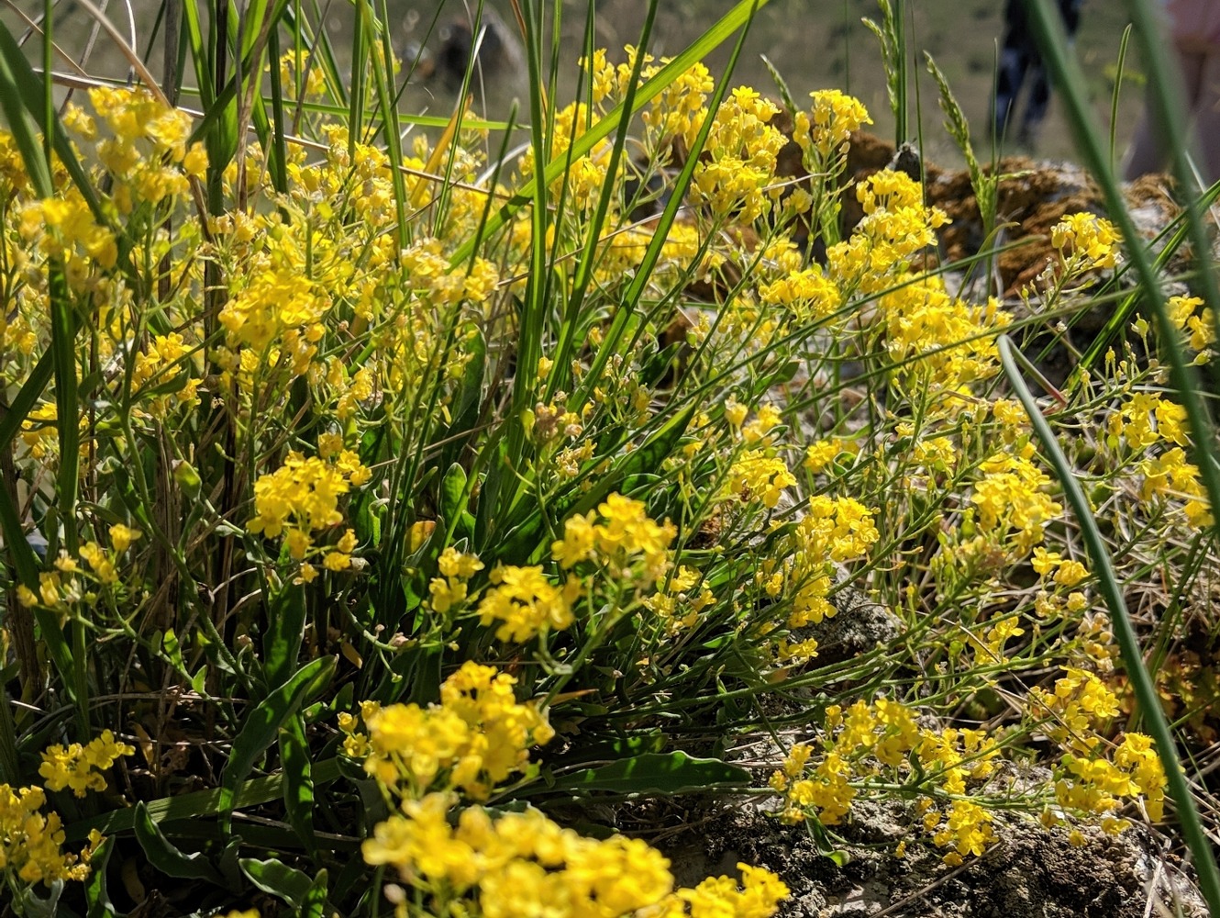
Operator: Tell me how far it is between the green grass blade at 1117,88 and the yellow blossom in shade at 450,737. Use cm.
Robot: Measured in 3D, the distance from the green grass blade at 1117,88 to the yellow blossom in shade at 450,737 is 33.7cm.
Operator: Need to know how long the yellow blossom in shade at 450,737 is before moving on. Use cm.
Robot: The real-world length of the yellow blossom in shade at 450,737 comes to approximately 4.3cm.
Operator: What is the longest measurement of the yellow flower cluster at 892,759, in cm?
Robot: The span of the yellow flower cluster at 892,759 along its longest direction is 5.9cm.
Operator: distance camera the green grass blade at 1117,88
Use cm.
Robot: In this image, the depth of the green grass blade at 1117,88 is roughly 54.3cm.
